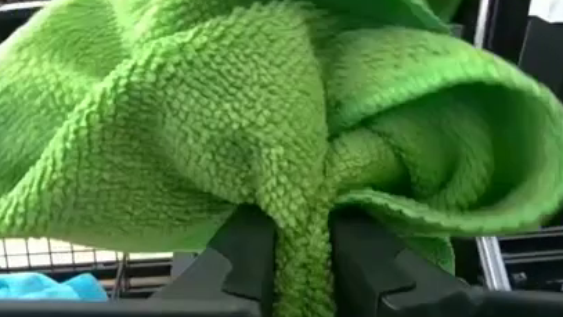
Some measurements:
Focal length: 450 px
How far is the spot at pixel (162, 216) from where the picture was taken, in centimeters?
10.3 cm
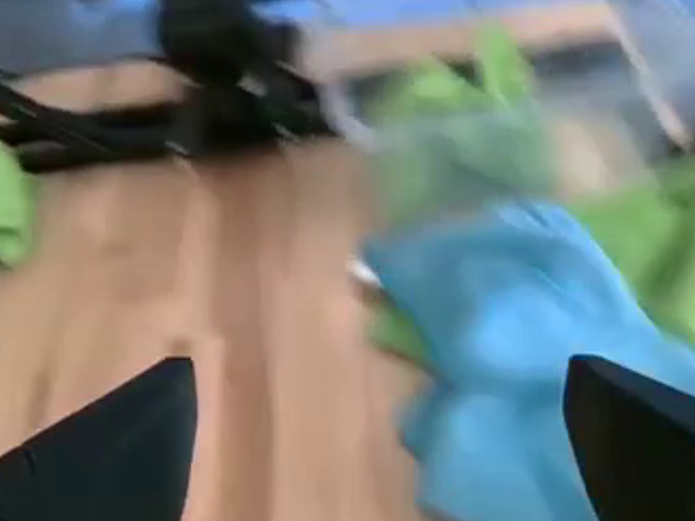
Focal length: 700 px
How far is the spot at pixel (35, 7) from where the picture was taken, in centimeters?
282.7 cm
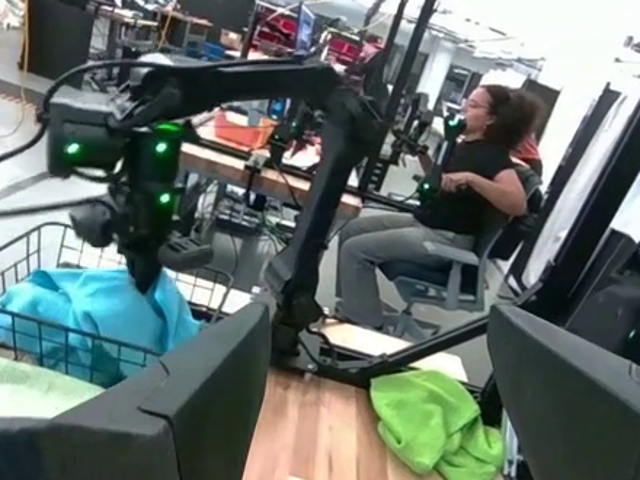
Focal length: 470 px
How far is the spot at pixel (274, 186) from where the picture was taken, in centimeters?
177.2 cm
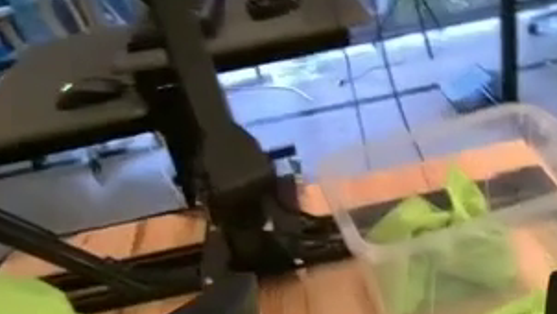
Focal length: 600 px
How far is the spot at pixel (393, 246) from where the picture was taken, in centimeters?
48.6 cm
